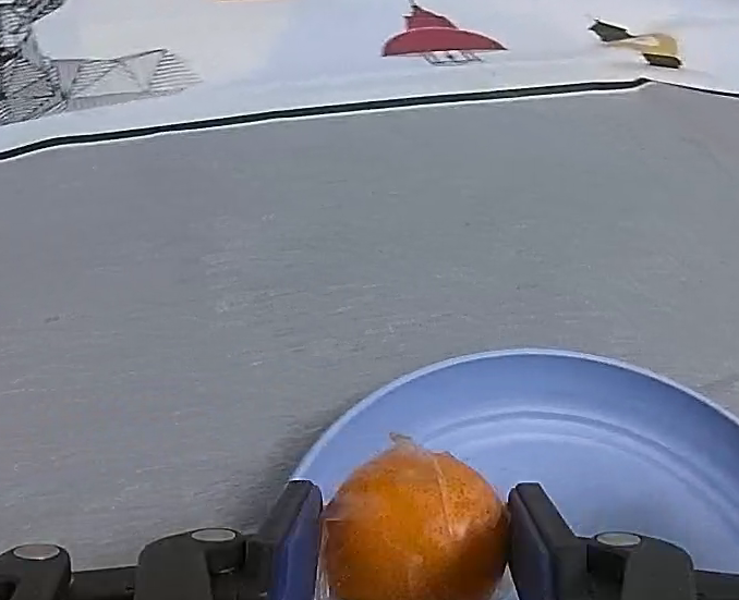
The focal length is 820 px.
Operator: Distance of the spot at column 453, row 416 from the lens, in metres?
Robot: 0.275 metres
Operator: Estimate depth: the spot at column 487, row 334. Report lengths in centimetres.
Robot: 32.3 centimetres
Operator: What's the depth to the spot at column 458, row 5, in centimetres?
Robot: 50.7 centimetres
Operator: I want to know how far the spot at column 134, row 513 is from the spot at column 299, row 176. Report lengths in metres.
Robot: 0.181 metres
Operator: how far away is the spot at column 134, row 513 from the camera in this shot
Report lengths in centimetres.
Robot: 24.7 centimetres
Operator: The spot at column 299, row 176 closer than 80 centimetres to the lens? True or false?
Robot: true
